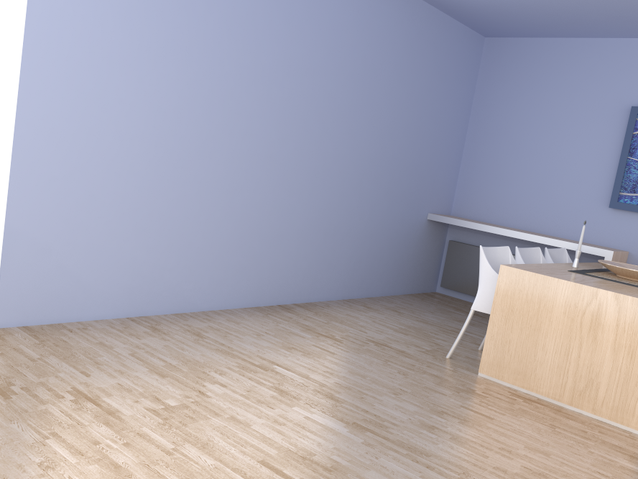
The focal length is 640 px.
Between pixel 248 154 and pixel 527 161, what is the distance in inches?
122

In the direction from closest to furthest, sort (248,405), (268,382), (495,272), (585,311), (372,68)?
(248,405)
(268,382)
(585,311)
(495,272)
(372,68)

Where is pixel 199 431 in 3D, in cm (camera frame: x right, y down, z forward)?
(-48, 77, 257)

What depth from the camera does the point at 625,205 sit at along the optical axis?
555cm

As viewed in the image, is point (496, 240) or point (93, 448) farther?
point (496, 240)

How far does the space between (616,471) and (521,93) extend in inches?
169

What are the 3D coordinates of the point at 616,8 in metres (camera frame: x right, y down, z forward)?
(2.30, -1.78, 4.91)

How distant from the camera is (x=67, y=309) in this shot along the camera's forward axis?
369cm

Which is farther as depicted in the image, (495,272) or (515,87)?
(515,87)

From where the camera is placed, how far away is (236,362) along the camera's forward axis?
137 inches

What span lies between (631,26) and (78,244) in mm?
4652

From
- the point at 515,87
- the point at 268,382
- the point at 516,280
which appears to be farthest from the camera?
the point at 515,87

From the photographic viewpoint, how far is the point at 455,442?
2867mm

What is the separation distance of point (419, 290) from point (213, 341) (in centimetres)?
326

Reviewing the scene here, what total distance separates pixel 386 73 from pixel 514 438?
341 cm

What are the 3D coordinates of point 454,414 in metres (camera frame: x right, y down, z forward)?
(0.69, 0.89, 3.22)

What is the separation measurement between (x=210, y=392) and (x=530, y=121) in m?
4.53

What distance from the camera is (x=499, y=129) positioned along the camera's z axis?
642cm

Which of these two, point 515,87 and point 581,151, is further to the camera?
point 515,87

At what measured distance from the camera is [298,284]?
5.14m

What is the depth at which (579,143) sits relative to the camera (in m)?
5.90

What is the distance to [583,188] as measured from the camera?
5.87 metres

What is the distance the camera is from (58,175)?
3.49 m
